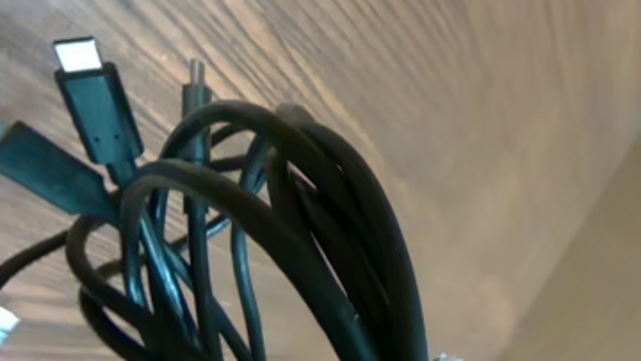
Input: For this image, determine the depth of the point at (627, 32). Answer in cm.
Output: 64.5
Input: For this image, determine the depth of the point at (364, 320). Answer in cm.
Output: 8.7
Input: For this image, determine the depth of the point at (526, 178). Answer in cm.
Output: 62.2
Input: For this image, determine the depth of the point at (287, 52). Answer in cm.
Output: 31.7
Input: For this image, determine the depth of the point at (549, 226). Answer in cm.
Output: 75.0
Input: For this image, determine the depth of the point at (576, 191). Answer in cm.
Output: 76.8
